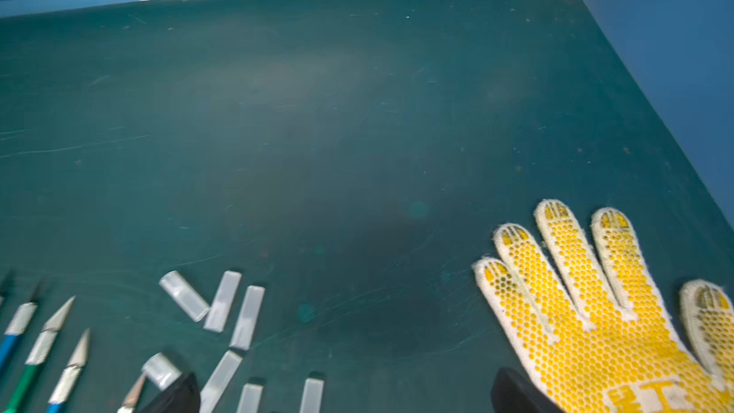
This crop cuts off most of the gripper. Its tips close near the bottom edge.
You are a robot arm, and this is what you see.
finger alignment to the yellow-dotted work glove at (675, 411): Right by 8.1 in and down by 3.7 in.
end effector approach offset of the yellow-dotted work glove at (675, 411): 2.2 in.
